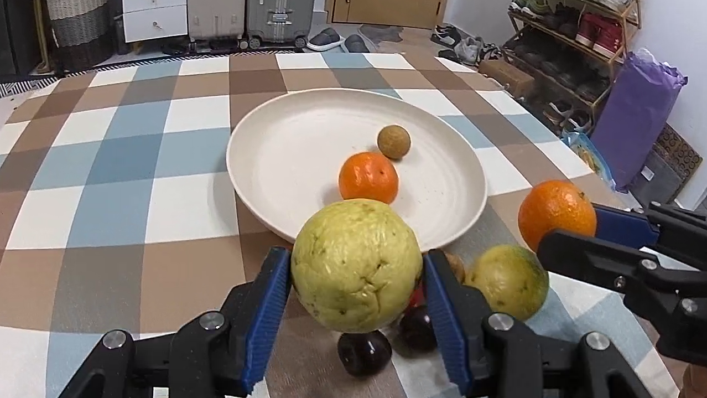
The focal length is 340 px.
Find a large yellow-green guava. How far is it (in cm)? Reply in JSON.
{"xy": [354, 253], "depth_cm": 10.1}
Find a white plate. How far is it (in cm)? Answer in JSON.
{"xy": [290, 148], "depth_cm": 28.0}
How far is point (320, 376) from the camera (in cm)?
14.6
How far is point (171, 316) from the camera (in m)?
0.154
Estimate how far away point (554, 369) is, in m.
0.061
